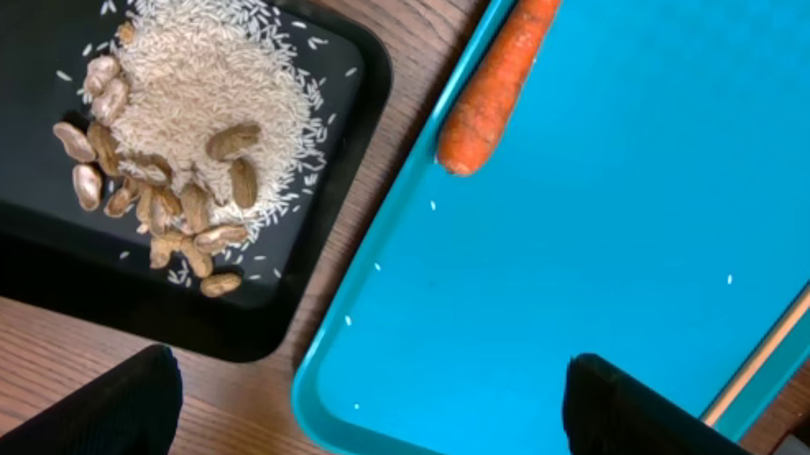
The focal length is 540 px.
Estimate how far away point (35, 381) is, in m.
0.32
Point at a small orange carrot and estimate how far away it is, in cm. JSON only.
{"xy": [477, 120], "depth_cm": 26.7}
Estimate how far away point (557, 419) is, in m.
0.36
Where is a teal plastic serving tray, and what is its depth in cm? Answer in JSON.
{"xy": [692, 166], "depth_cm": 30.9}
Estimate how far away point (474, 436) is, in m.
0.36
